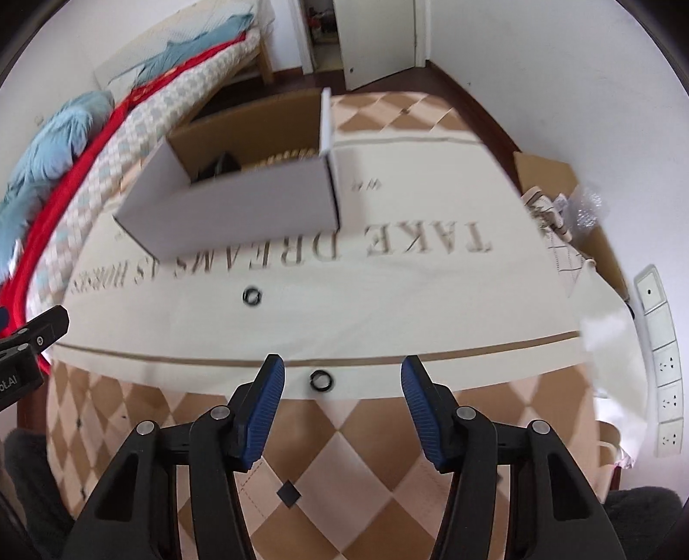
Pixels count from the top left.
Seen from the camera, the spot at (x=391, y=212) lies at a depth of 210 mm.
Between the spot at (x=219, y=271) and the spot at (x=482, y=121), the one more in the foreground is the spot at (x=219, y=271).
When the spot at (x=300, y=152) and the spot at (x=365, y=114) are compared by camera distance, the farther is the spot at (x=365, y=114).
The scene depth at the spot at (x=288, y=247) is 203 mm.
Looking through the camera, the spot at (x=133, y=343) is about 176 mm away.
Going straight from the spot at (x=365, y=114) to the spot at (x=300, y=152) covers 116 mm.
